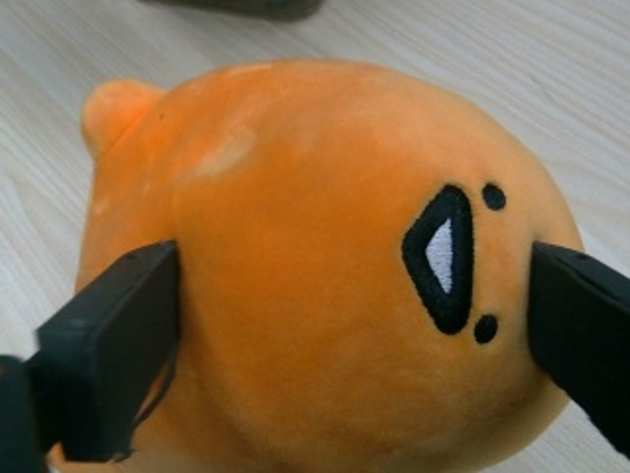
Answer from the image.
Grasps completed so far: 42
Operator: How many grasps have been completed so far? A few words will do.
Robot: 42 grasps
Operator: What's the z-distance of the plush at (329, 274) from the camera in mm? Number only.
Robot: 82
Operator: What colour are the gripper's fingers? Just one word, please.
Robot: Black
Operator: in the picture how much farther away pixel (438, 62) is than pixel (189, 296)
(in mm) Number only.
Robot: 148
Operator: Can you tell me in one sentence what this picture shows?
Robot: A black gripper is closed around a plump orange plush toy with a simple embroidered face, above a pale wood-grain surface.
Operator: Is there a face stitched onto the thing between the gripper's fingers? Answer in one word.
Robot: Yes
